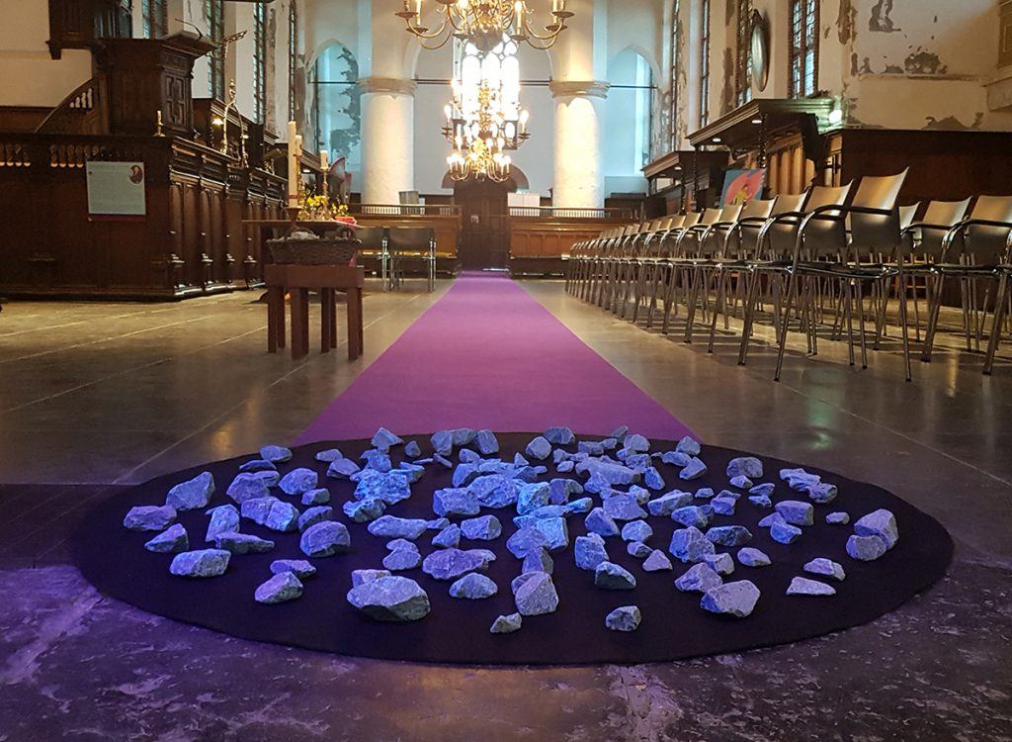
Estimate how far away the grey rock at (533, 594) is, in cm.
123.3
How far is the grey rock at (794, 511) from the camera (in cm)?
163.4
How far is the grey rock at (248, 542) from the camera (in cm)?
146.3
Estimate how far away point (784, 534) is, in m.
1.55
